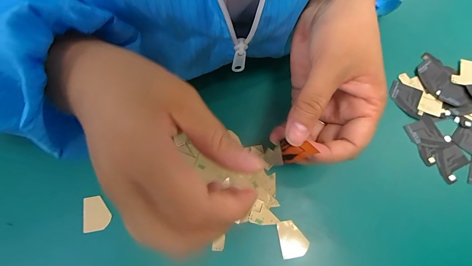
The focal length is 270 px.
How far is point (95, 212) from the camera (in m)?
0.235
